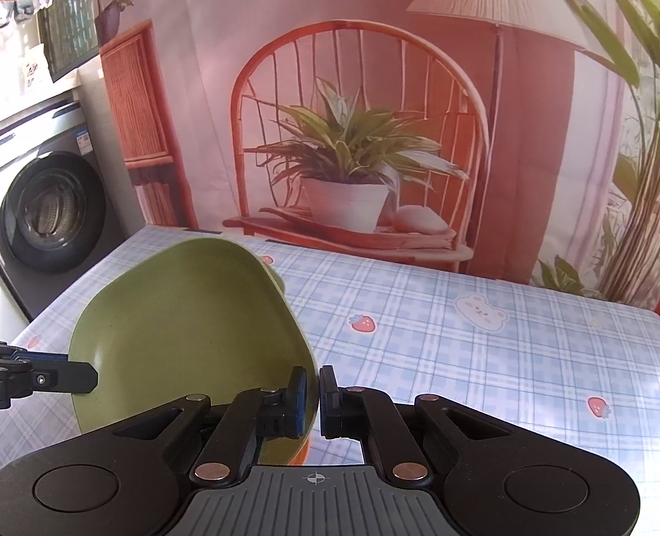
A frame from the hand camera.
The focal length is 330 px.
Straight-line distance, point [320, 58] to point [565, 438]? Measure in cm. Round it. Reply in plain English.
In the real scene, point [320, 58] and point [565, 438] are separated by 54 centimetres, point to point.

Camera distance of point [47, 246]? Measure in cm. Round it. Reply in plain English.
Relative to the camera, point [47, 246] sits at a depth of 98 centimetres.

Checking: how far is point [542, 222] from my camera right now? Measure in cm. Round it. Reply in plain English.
Point [542, 222] is at a depth of 45 centimetres.

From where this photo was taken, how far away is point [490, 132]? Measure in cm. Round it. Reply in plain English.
The depth of point [490, 132] is 40 centimetres.

